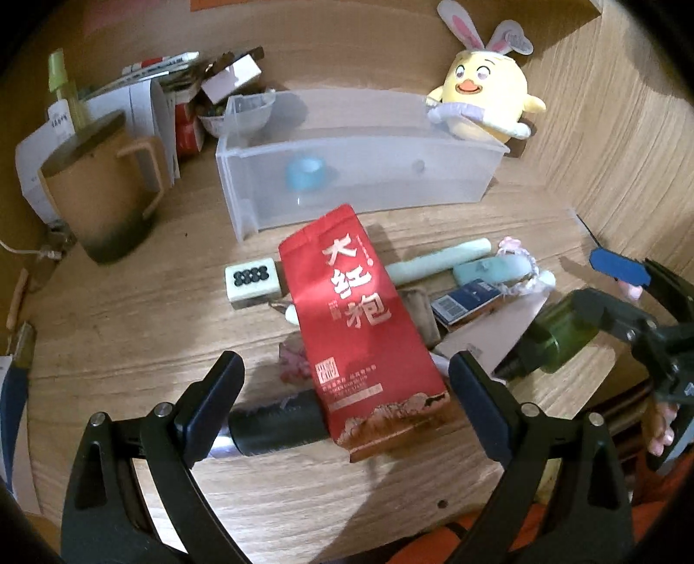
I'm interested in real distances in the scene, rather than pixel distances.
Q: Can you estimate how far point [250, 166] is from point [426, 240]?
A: Measured in 3D, the distance from point [426, 240] to point [250, 166] is 15cm.
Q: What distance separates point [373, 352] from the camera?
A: By my estimate, point [373, 352] is 11cm from the camera.
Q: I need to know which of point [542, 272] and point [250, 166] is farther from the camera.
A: Between point [250, 166] and point [542, 272], the one that lies farther from the camera is point [542, 272].
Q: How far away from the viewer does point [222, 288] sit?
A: From the viewpoint of this photo, point [222, 288] is 17cm away.
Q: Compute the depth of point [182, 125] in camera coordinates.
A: Looking through the camera, point [182, 125] is about 23cm away.
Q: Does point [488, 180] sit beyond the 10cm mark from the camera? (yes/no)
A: yes
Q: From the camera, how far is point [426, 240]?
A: The z-distance from the camera to point [426, 240] is 22cm.
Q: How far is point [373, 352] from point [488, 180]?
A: Point [373, 352] and point [488, 180] sit about 23cm from each other.
